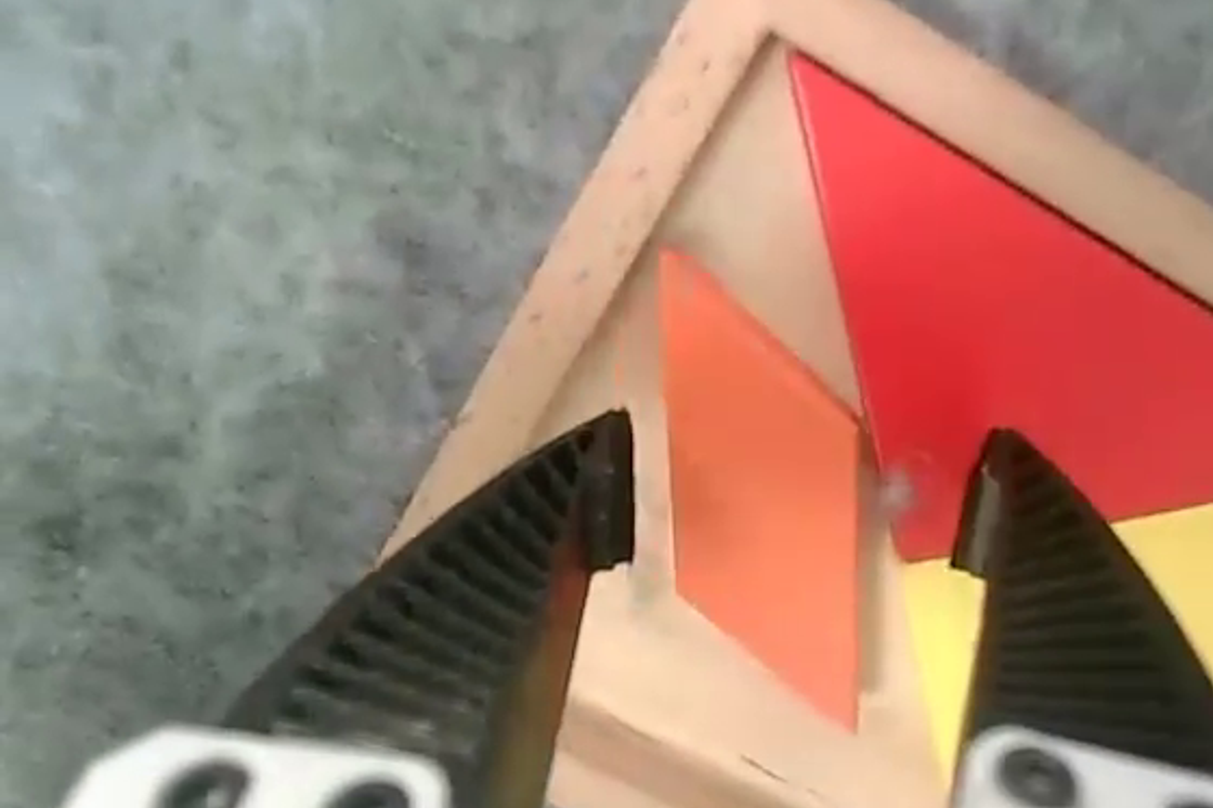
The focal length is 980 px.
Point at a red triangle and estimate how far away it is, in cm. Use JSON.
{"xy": [1040, 341], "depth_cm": 12.5}
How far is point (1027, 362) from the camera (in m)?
0.126
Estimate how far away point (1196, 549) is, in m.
0.133
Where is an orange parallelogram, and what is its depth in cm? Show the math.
Position in the image: (757, 490)
Endpoints: (670, 496), (858, 483)
Apparent span = √((858 - 670)² + (496 - 483)²) = 188 px
Real span ≈ 2.6 cm
Depth = focal length × real span / apparent span = 980 × 2.6 / 188 = 13.6 cm
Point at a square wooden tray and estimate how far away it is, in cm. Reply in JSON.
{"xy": [629, 189], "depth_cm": 12.4}
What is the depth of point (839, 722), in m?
0.141
